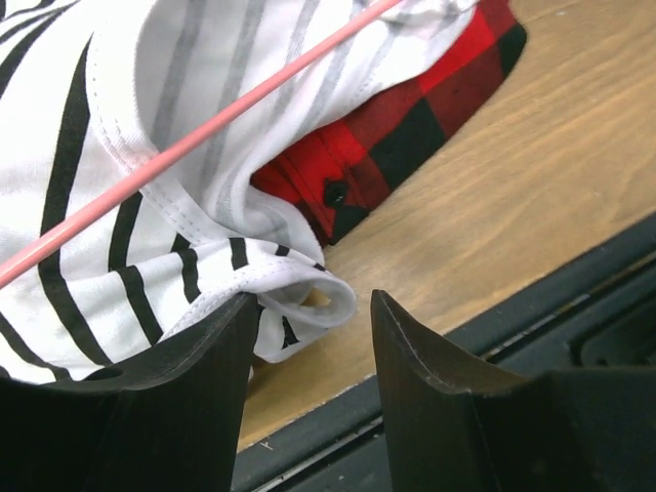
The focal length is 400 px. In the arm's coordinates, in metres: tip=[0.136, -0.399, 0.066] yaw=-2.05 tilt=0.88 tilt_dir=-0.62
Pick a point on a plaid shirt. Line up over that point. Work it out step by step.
Plaid shirt: at (338, 173)
Where the gripper would land: (309, 297)
Offset right in the image ≈ 0.013 m
Offset up in the image ≈ 0.051 m
Image right, in the arm's axes = (cos(yaw), sin(yaw)) = (cos(-2.05), sin(-2.05)) = (-0.461, -0.887)
Image up, in the arm's axes = (-sin(yaw), cos(yaw)) = (0.887, -0.461)
Move = offset right × image right + offset up × image up = 0.013 × (-0.461, -0.887) + 0.051 × (0.887, -0.461) = (0.039, -0.035) m
Goal = tip + move = (0.136, -0.399) + (0.039, -0.035) = (0.175, -0.434) m
Length of the move = √(0.039² + (-0.035)²) = 0.052 m
Lined up already (within 0.02 m)? 0.052 ≥ 0.02, so no
